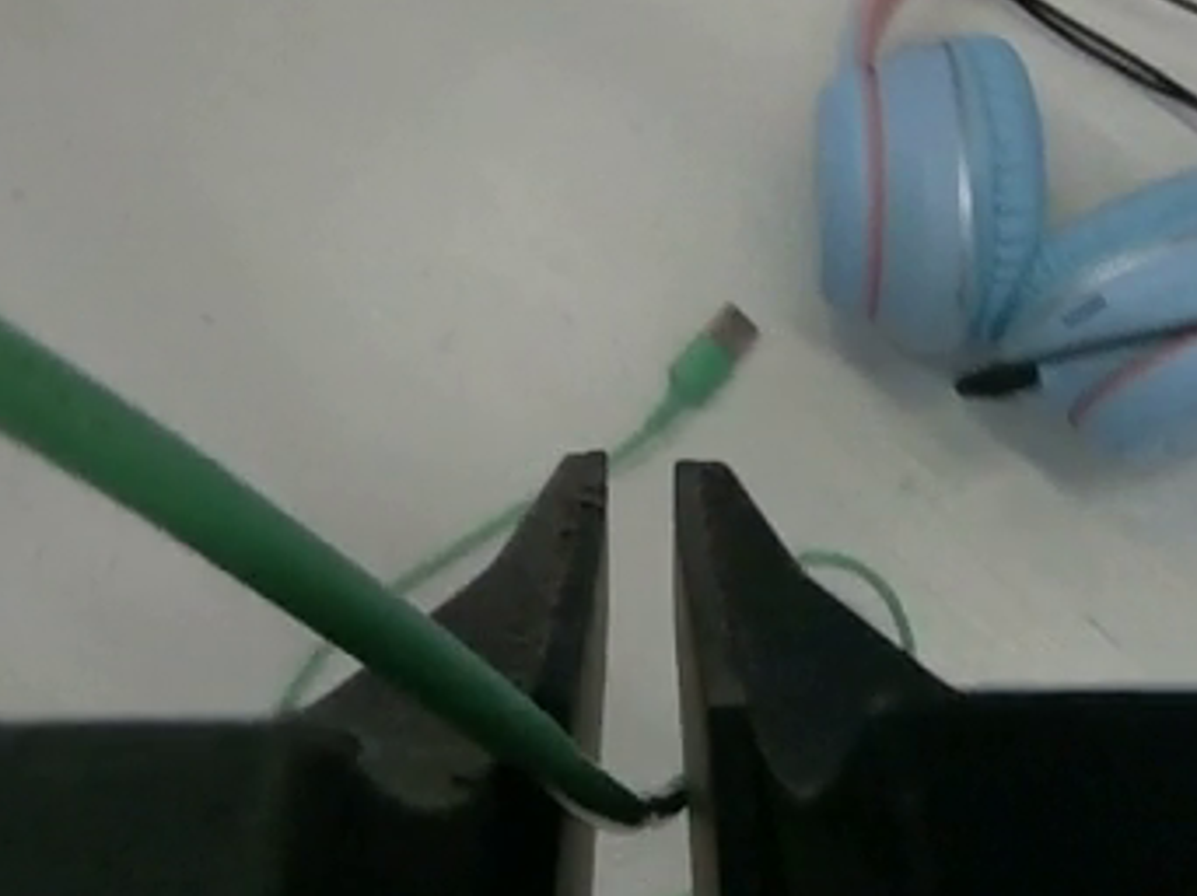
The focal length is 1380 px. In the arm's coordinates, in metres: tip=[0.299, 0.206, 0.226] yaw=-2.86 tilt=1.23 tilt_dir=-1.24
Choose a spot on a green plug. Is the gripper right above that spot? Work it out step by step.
Green plug: pixel (726, 341)
Spot straight below the gripper: (779, 695)
Offset right in the picture: about -0.011 m
Offset up in the picture: about 0.100 m
Picture right, in the arm's axes = (cos(yaw), sin(yaw)) = (cos(-2.86), sin(-2.86)) = (-0.961, -0.278)
Picture up, in the arm's axes = (-sin(yaw), cos(yaw)) = (0.278, -0.961)
Move = offset right * picture right + offset up * picture up = -0.011 * (-0.961, -0.278) + 0.100 * (0.278, -0.961) = (0.038, -0.093) m
New position = tip + move = (0.299, 0.206) + (0.038, -0.093) = (0.337, 0.113) m
Distance to move = sqrt(0.038^2 + (-0.093)^2) = 0.100 m
Lined up (within 0.02 m)? 0.100 >= 0.02, so no
